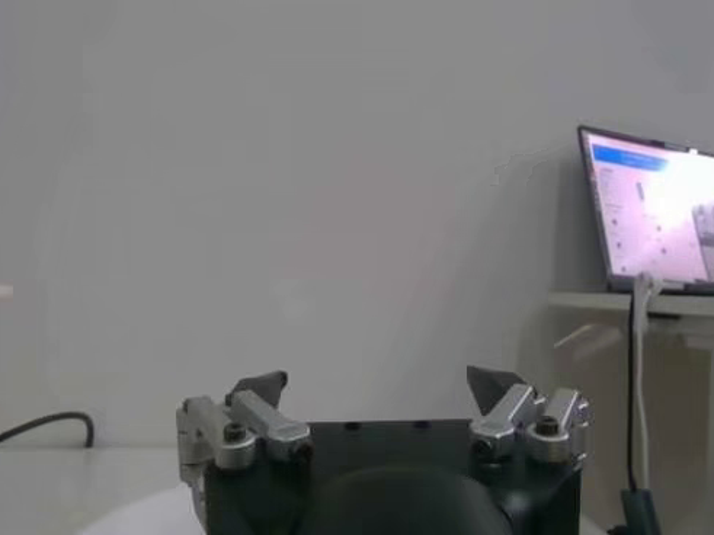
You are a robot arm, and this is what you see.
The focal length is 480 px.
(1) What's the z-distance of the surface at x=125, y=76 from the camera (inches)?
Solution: About 22.1in
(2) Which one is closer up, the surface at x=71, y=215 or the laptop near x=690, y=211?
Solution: The surface at x=71, y=215
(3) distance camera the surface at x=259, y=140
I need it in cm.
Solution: About 59.5cm
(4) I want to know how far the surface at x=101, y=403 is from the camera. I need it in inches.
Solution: About 21.7in
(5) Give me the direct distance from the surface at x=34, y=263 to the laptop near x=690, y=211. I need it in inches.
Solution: About 34.1in
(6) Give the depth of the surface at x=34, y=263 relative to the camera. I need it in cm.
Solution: About 53.5cm
